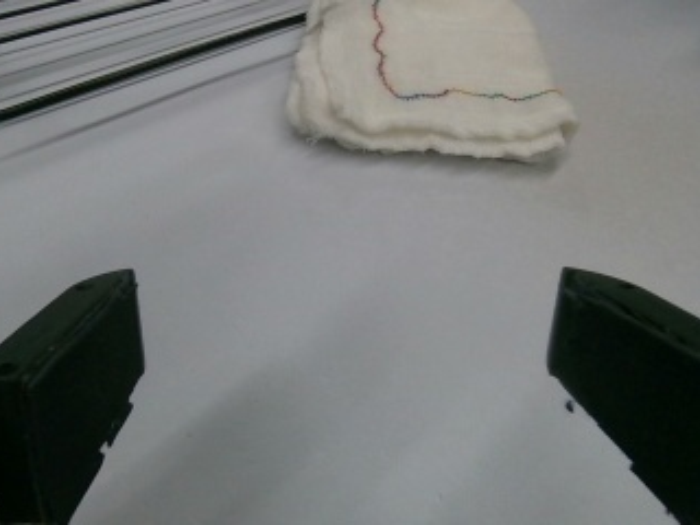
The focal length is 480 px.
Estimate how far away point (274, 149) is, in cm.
21.5
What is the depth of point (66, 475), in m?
0.068
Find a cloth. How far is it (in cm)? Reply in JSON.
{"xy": [429, 77], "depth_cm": 23.5}
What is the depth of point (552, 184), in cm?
22.1
